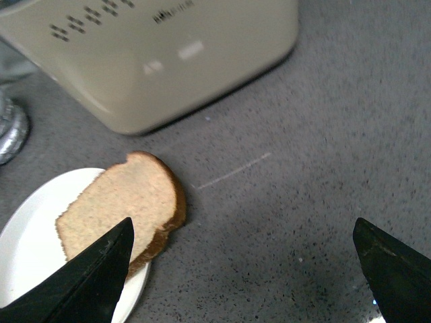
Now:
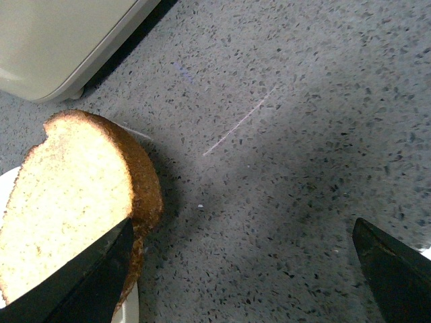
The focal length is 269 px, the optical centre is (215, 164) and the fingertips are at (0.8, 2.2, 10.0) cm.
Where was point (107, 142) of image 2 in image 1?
[166, 178]
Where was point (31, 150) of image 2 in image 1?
[114, 164]
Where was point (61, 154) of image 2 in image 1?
[133, 174]
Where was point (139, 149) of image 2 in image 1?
[180, 186]
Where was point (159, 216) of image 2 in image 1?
[181, 223]
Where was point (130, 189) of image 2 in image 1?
[175, 206]
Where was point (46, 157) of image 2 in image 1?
[122, 171]
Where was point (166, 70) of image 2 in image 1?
[200, 141]
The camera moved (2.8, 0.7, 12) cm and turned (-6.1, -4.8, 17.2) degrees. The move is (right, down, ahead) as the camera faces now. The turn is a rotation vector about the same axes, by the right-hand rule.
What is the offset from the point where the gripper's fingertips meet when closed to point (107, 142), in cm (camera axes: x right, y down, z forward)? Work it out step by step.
In image 1: (166, 178)
Lens distortion: small
With the camera's turn undone = (166, 178) rotated by (6.1, 4.8, -17.2) degrees = (191, 160)
Shift in x = 191 - 107 = 84 px
Pixels from centre = 191 - 215 = -24 px
Depth = (focal length * move right - pixels from centre * move ahead) / shift = (269 * 2.8 - (-24) * 12) / 84 = (753.2 - (-288)) / 84 = 1041.2 / 84 = 12.4 cm
Right of the camera = (x - centre x) * depth / focal length = (107 - 215) * 12.4 / 269 = -5.0 cm
Down from the camera = (y - centre y) * depth / focal length = (142 - 164) * 12.4 / 269 = -1.0 cm
Offset = (right, down, depth) - fingertips = (-5.0, -1.0, 12.4) - (0.8, 2.2, 10.0) = (-5.8, -3.2, 2.4) cm
Between the fingers? no
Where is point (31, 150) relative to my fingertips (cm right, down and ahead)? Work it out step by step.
In image 1: (114, 164)
Lens distortion: small
With the camera's turn undone = (114, 164) rotated by (6.1, 4.8, -17.2) degrees = (139, 162)
Shift in x = 139 - 31 = 108 px
Pixels from centre = 139 - 215 = -76 px
Depth = (focal length * move right - pixels from centre * move ahead) / shift = (269 * 2.8 - (-76) * 12) / 108 = (753.2 - (-912)) / 108 = 1665.2 / 108 = 15.4 cm
Right of the camera ~ -10.7 cm
Down from the camera ~ -0.8 cm
Offset = (right, down, depth) - fingertips = (-10.7, -0.8, 15.4) - (0.8, 2.2, 10.0) = (-11.5, -3.0, 5.4) cm
Between the fingers? no
